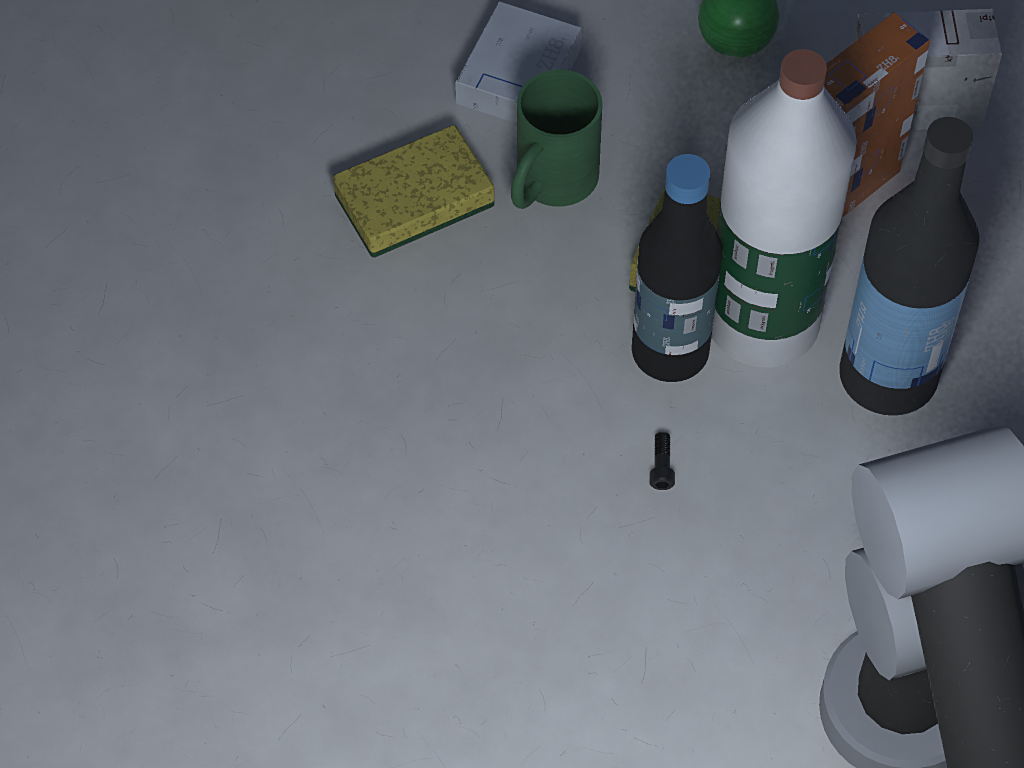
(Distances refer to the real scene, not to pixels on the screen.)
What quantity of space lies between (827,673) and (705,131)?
0.498m

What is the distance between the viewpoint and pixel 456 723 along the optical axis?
164.4cm

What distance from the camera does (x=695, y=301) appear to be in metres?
1.692

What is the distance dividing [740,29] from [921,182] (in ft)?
1.234

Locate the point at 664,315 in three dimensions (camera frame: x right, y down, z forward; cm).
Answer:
(11.1, -5.0, 170.8)

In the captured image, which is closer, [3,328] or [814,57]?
[814,57]

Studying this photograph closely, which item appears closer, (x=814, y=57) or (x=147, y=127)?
(x=814, y=57)

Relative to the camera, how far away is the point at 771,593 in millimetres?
1694

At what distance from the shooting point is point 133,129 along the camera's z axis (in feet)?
6.272

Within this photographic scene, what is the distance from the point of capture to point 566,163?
5.974 feet

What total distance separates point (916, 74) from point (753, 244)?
21.9cm

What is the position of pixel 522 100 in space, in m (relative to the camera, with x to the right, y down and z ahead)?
(0.008, -0.220, 1.820)

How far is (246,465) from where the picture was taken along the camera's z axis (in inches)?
68.93

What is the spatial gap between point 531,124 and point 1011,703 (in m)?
0.668

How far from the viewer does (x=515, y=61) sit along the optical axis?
190.8cm

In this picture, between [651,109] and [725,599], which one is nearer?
[725,599]

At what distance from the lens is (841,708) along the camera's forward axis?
161.1 centimetres
